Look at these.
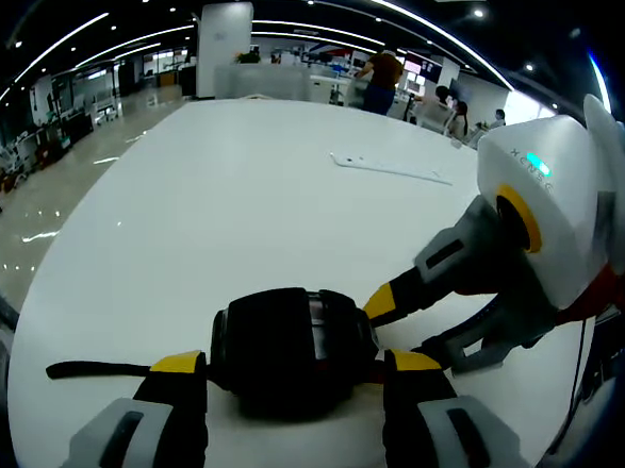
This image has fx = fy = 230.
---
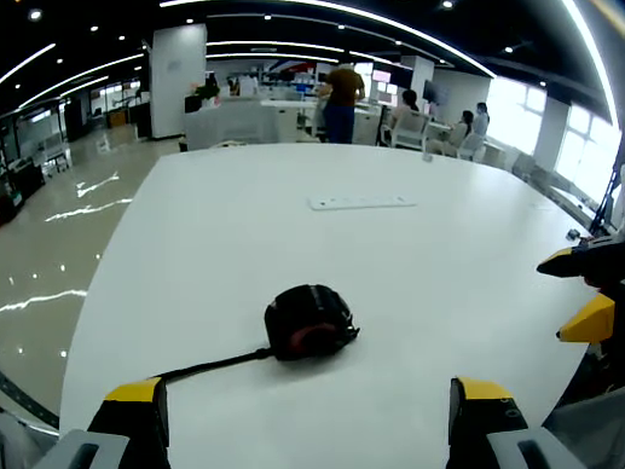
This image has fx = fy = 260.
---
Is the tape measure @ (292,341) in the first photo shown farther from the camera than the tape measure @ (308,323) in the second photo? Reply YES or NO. NO
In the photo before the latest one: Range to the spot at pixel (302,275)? roughly 203 mm
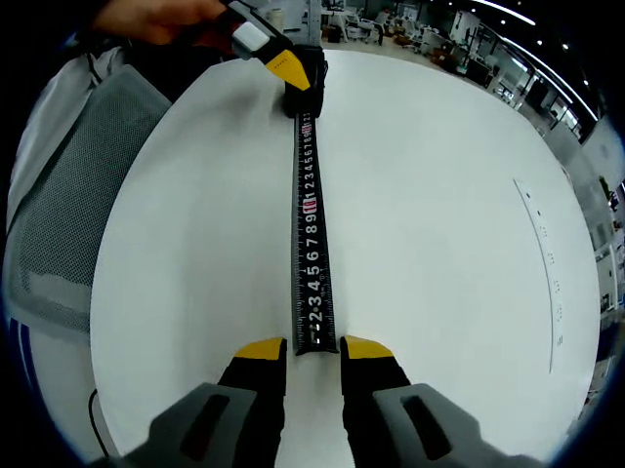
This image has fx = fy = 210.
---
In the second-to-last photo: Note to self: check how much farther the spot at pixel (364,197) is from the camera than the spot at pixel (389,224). roughly 106 mm
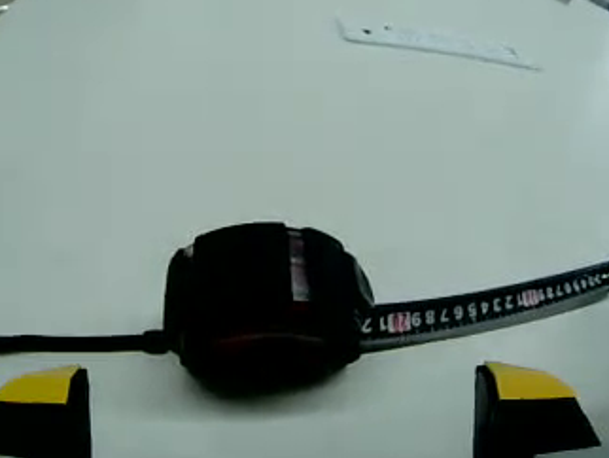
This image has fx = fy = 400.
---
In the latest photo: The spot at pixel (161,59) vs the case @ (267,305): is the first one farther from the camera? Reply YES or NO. YES
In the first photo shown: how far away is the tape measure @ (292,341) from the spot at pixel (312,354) roughly 9 mm
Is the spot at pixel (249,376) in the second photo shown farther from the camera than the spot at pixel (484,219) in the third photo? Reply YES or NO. YES
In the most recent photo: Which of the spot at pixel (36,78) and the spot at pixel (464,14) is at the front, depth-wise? the spot at pixel (36,78)
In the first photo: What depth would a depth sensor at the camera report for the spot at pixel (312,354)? roughly 73 mm
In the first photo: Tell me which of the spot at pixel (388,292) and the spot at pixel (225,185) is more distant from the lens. the spot at pixel (225,185)
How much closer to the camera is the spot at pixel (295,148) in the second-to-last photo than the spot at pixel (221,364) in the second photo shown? 57 mm
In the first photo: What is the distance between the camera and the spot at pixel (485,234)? roughly 105 mm
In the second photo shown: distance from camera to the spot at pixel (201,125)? roughly 981 mm
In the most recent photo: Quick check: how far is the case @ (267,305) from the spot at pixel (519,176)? roughly 283 mm
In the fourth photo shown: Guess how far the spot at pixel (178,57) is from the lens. roughly 339 mm
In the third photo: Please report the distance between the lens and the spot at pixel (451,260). roughly 153 mm
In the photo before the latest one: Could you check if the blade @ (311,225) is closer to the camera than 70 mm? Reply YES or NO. NO
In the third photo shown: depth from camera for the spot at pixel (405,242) roughly 158 mm
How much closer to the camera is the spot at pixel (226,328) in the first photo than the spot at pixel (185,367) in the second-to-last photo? 29 mm
